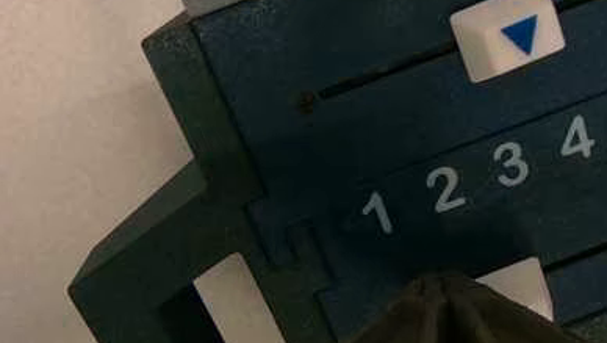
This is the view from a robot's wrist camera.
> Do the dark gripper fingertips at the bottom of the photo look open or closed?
closed
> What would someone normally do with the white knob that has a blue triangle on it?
slide it along the slot
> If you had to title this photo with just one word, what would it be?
Sliders
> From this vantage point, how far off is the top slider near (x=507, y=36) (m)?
0.115 meters
